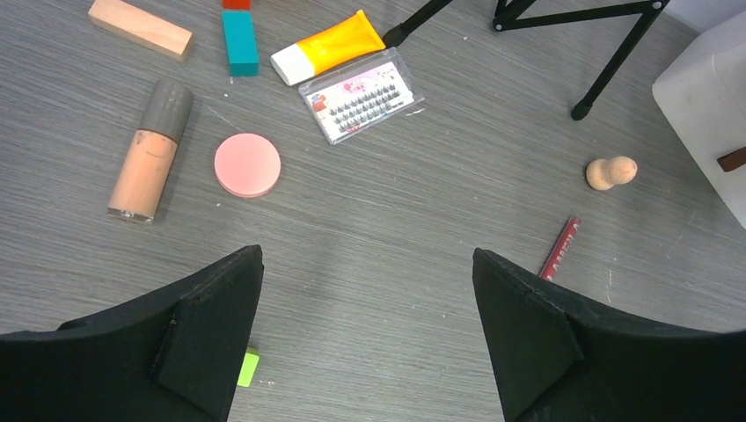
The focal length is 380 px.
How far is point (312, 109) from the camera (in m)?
0.368
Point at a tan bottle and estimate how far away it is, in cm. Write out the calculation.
Position in the image: (138, 189)
Edges: (128, 220), (175, 81)
Apparent size = √((175 − 128)² + (220 − 81)²) = 147 px
Physical size ≈ 11.7 cm
Depth = focal length × physical size / apparent size = 380 × 11.7 / 147 = 30.2 cm
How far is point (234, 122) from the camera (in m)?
0.343
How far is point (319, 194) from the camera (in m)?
0.358
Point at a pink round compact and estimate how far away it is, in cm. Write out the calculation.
Position in the image: (247, 157)
Edges: (215, 165), (280, 165)
Apparent size = 280 − 215 = 65 px
Physical size ≈ 5.3 cm
Depth = focal length × physical size / apparent size = 380 × 5.3 / 65 = 31.0 cm
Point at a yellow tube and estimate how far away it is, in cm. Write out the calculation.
Position in the image: (350, 40)
Edges: (317, 33), (334, 66)
Apparent size = √((334 − 317)² + (66 − 33)²) = 37 px
Physical size ≈ 3.4 cm
Depth = focal length × physical size / apparent size = 380 × 3.4 / 37 = 34.9 cm
